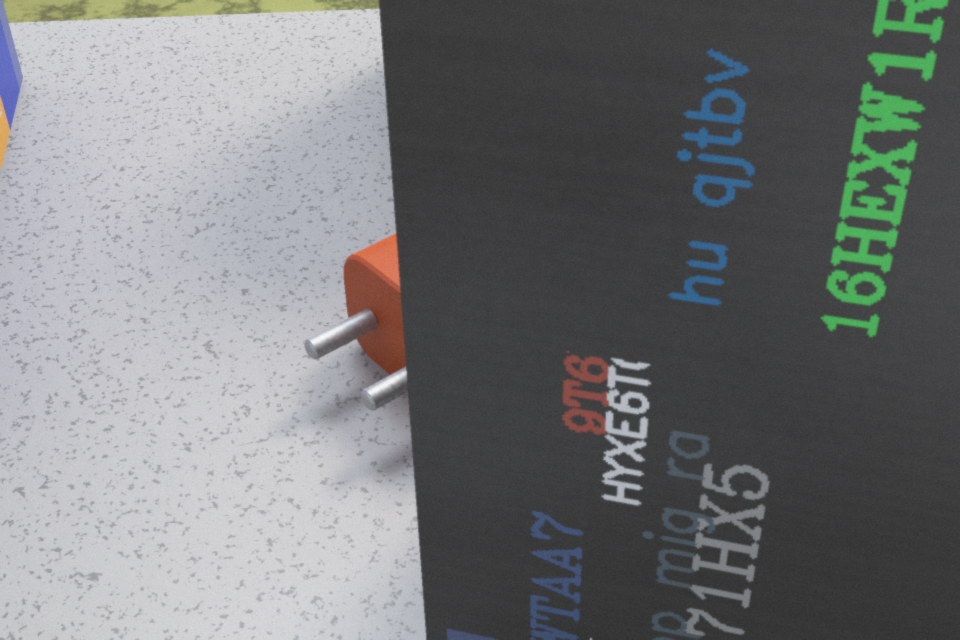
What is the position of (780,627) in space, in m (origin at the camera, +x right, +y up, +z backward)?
(0.041, -0.042, -0.185)

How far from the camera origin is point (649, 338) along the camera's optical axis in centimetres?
15.9

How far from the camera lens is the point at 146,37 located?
39.1 centimetres

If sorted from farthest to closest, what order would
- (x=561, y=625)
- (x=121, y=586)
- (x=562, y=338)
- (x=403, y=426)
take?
1. (x=403, y=426)
2. (x=121, y=586)
3. (x=561, y=625)
4. (x=562, y=338)

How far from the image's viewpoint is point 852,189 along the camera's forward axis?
140 mm

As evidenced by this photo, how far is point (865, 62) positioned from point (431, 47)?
1.74 inches

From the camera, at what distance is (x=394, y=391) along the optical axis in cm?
25.1

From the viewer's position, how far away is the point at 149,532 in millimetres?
244

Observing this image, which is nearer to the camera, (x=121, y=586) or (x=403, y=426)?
(x=121, y=586)

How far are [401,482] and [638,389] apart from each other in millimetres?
96

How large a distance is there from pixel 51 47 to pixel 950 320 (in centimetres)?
30.7

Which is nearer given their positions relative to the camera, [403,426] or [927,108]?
[927,108]

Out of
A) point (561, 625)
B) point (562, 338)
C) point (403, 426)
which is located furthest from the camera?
point (403, 426)

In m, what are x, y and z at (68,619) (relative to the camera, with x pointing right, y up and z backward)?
(-0.070, -0.051, -0.229)

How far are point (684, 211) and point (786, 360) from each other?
0.075ft

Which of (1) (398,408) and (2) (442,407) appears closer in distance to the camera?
(2) (442,407)

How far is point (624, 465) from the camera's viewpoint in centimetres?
17.4

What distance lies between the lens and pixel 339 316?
0.954ft

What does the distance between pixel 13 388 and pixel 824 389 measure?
0.179m

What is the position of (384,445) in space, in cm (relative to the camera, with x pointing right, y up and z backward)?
(-1.8, -2.4, -26.0)

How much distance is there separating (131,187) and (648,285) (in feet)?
0.679

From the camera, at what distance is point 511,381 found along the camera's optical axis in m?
0.170

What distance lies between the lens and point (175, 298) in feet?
0.973
